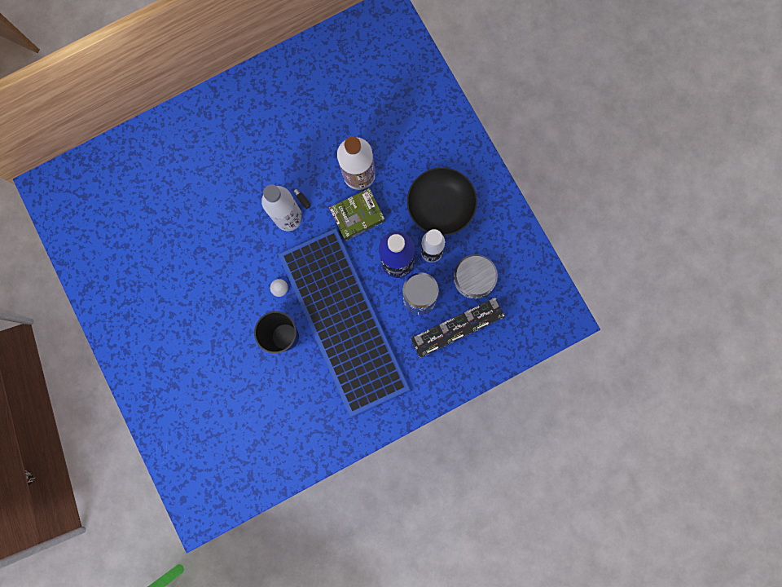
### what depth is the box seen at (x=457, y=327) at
1.36 m.

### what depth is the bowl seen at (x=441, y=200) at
1.44 m.

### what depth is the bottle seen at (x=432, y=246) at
1.31 m.

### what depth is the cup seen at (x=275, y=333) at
1.41 m.

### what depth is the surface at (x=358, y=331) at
1.40 m.

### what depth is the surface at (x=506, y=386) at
2.08 m.

